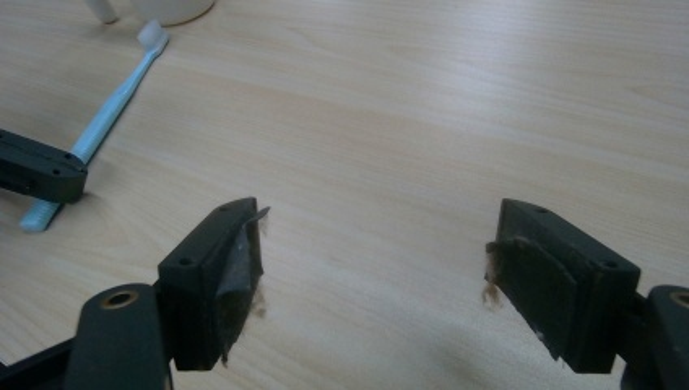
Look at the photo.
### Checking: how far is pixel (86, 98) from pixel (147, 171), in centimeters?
About 10.5 cm apart.

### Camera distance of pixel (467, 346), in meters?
0.129 m from the camera.

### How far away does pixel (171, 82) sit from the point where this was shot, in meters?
It's 0.252 m away.

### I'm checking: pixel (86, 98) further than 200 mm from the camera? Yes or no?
yes

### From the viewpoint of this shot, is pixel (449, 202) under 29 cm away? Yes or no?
yes

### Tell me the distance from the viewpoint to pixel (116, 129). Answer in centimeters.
The depth is 22.9 cm.

